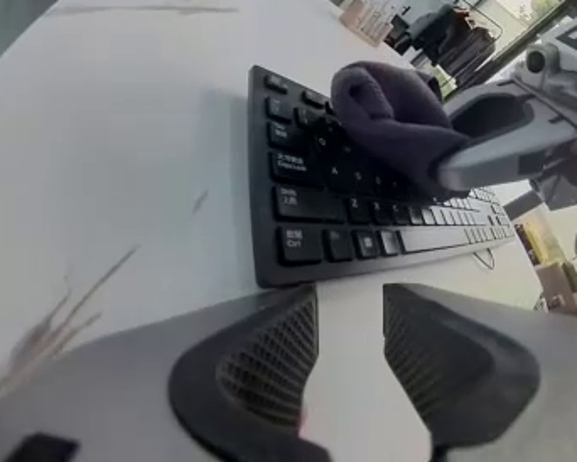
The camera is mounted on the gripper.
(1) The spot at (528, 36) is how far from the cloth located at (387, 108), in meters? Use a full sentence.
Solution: As the crow flies, the cloth located at (387, 108) to the spot at (528, 36) is 3.522 m.
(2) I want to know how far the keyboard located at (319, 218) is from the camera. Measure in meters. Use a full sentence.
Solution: Looking through the camera, the keyboard located at (319, 218) is about 0.109 m away.
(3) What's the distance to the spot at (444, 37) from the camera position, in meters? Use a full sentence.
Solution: The spot at (444, 37) sits 1.952 m from the camera.
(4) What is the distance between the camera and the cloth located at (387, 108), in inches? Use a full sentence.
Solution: The estimated depth of the cloth located at (387, 108) from the camera is 4.3 in.
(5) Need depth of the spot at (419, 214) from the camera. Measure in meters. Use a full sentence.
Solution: The camera sees the spot at (419, 214) at a depth of 0.156 m.
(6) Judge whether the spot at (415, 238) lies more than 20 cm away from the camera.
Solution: No
